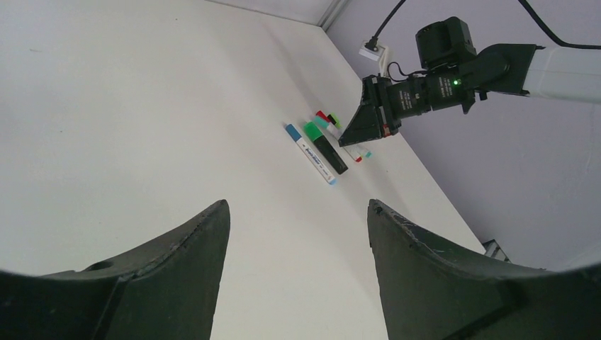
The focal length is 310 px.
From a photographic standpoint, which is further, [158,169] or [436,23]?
[436,23]

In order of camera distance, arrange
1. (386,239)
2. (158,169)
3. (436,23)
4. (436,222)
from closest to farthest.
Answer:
1. (386,239)
2. (158,169)
3. (436,23)
4. (436,222)

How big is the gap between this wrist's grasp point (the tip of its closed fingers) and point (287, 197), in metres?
0.278

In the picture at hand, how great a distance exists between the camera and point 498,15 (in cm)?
62.4

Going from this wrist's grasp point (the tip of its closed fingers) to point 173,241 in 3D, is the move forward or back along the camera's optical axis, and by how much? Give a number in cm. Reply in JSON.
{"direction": "back", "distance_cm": 5.4}

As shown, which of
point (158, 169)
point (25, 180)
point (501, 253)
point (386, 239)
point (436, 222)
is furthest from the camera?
point (501, 253)

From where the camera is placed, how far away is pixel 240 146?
16.96 inches

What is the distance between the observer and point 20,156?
0.901ft

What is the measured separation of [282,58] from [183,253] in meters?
0.602

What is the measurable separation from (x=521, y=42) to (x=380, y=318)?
606 millimetres

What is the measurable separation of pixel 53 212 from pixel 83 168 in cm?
5.1

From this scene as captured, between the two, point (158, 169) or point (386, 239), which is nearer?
point (386, 239)

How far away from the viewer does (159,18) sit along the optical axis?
19.19 inches

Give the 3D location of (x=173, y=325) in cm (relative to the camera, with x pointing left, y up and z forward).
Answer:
(3.6, -4.3, 8.4)

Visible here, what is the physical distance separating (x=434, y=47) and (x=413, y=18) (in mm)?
365

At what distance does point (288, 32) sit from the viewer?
71.6 cm

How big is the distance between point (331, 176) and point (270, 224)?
0.151 metres

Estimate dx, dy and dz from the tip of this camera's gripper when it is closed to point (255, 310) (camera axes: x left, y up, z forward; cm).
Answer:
(4.7, -12.7, 16.5)

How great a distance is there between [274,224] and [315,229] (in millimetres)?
65

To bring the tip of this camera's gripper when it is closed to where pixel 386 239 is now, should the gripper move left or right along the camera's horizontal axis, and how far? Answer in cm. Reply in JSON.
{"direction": "right", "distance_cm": 3.4}

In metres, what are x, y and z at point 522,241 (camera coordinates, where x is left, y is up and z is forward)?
(-0.489, -0.156, 0.668)

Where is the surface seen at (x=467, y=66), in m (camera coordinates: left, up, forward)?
(-0.216, 0.137, 0.394)

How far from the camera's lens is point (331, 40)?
0.885m

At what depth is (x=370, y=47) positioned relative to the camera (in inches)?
18.54

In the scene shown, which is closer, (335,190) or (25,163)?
(25,163)

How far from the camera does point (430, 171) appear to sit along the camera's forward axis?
770mm

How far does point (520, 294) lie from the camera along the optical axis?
47 mm
